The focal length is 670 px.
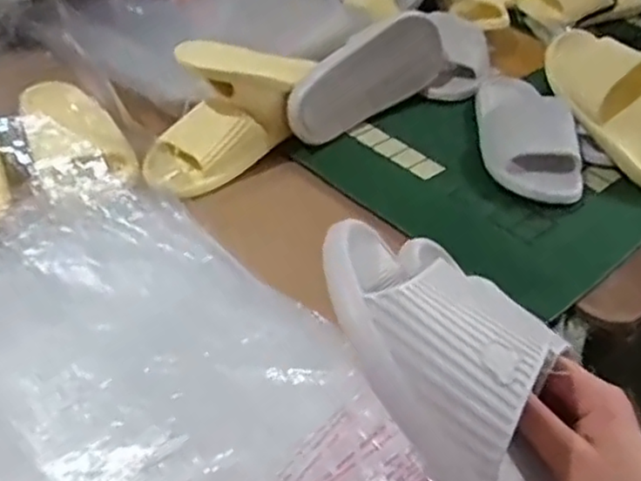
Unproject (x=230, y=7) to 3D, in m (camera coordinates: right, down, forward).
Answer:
(-0.132, -0.354, 1.093)

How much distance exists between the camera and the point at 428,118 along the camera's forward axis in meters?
0.97

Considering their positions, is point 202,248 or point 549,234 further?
point 549,234

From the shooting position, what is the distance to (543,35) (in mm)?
1233

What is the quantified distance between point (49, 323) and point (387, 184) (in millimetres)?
409

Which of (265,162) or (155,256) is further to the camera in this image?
(265,162)

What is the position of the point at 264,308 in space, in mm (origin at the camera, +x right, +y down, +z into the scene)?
(-47, 60, 592)

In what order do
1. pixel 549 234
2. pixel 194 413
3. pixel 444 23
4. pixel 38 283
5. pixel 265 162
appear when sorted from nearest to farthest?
pixel 194 413 < pixel 38 283 < pixel 549 234 < pixel 265 162 < pixel 444 23

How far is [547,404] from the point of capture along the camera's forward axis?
381mm

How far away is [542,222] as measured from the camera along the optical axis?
774mm

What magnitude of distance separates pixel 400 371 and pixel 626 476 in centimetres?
16.0

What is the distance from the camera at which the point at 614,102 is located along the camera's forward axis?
84.1 centimetres

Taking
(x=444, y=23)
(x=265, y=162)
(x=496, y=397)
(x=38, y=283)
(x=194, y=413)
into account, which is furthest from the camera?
(x=444, y=23)

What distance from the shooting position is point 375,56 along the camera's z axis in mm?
942

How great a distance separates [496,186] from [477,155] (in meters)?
0.07

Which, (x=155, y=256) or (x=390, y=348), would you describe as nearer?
(x=390, y=348)

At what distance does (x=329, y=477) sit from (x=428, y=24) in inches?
28.56

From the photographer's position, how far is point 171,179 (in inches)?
31.69

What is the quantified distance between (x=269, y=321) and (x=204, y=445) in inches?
4.90

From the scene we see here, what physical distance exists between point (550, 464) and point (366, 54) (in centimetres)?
67.7

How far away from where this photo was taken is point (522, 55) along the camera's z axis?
3.802 feet

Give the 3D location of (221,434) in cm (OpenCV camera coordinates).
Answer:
(-7.1, 14.2, 49.5)

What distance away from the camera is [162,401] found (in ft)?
1.73
